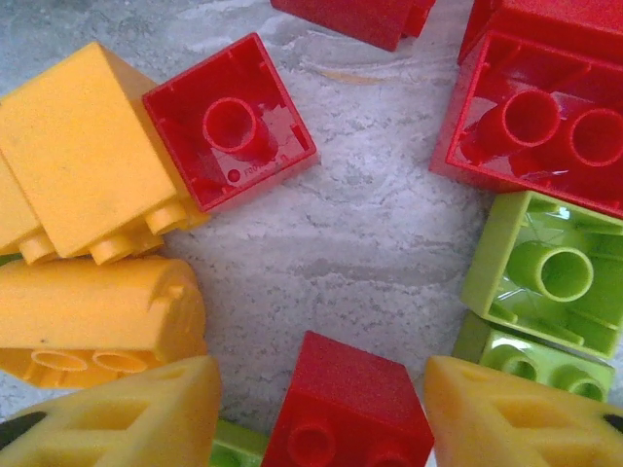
<question>What's the z-distance of the upturned square red brick @ (231,122) from the camera? Reply in plain English.</question>
<answer>97 millimetres from the camera.</answer>
<question>which one closer to camera, the longer upturned red brick @ (540,126) or the spot at pixel (603,444)? Reply in plain English.</question>
<answer>The spot at pixel (603,444) is closest.</answer>
<question>Depth of the upturned green brick @ (550,272) from the viewer? Reply in plain English.</question>
<answer>The upturned green brick @ (550,272) sits about 97 millimetres away.</answer>
<question>What's the 3D distance the longer upturned red brick @ (540,126) to the upturned square red brick @ (231,122)? Reply in plain English.</question>
<answer>Somewhere around 75 millimetres.</answer>
<question>what is distance of the spot at pixel (360,158) to the camera
Reply in plain English.</question>
<answer>Its depth is about 111 millimetres.</answer>
